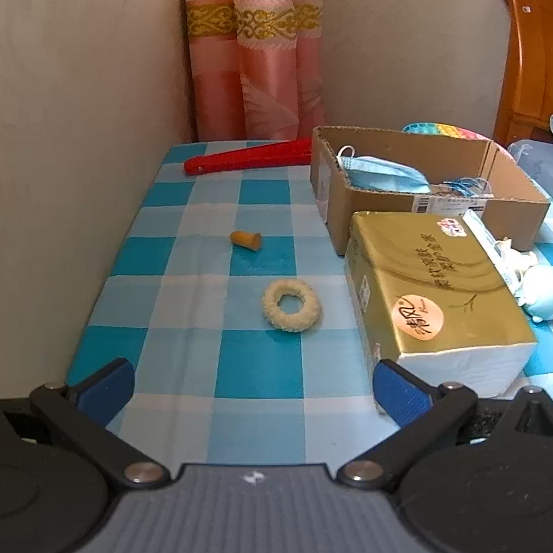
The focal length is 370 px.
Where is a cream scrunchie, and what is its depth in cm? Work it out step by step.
Pixel: (301, 321)
Edges: (262, 305), (320, 305)
Apparent span = 320 - 262 = 58 px
True span ≈ 4.0 cm
Depth = focal length * true span / apparent span = 370 * 4.0 / 58 = 25.5 cm
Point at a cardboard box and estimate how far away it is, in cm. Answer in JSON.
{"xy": [514, 214], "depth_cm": 27.8}
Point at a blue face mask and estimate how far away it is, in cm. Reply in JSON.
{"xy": [373, 173], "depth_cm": 29.7}
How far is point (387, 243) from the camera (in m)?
0.23
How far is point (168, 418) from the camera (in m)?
0.21
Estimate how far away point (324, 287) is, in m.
0.29
